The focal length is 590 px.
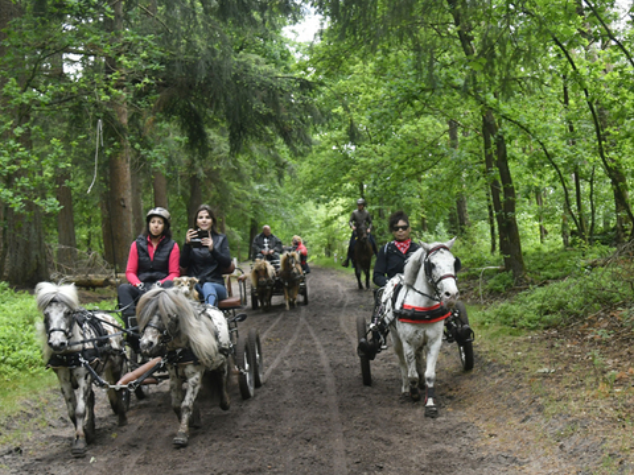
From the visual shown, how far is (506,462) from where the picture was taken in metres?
4.99

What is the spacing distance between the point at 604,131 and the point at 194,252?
741 centimetres

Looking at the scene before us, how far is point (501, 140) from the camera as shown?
11.9 meters

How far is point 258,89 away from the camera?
1334 centimetres

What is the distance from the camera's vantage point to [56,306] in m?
5.64

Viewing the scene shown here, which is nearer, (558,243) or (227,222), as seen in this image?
(558,243)

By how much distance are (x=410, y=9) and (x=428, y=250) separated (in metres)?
2.78

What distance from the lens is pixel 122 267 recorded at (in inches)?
585

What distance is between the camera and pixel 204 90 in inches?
538

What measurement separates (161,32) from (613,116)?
29.8 ft

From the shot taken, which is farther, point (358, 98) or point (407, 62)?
point (358, 98)

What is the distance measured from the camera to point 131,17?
39.9 ft

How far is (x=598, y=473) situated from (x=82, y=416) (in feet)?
15.4

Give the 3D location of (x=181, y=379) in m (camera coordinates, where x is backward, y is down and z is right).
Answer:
(-6.09, 1.45, -1.38)

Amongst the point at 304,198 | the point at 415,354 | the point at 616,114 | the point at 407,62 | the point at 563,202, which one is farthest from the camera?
the point at 304,198

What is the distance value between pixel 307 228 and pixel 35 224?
31792 mm

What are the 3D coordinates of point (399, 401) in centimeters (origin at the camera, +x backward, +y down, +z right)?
(-696, 196, 98)

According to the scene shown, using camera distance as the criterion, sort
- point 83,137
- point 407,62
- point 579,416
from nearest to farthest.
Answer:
point 579,416, point 407,62, point 83,137

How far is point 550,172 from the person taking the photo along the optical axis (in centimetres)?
1392

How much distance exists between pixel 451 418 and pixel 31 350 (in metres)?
6.03

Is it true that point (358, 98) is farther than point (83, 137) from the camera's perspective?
Yes

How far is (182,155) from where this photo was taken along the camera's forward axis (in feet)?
65.1

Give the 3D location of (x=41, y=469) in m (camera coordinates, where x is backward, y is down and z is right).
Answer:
(-5.60, 2.15, -2.55)
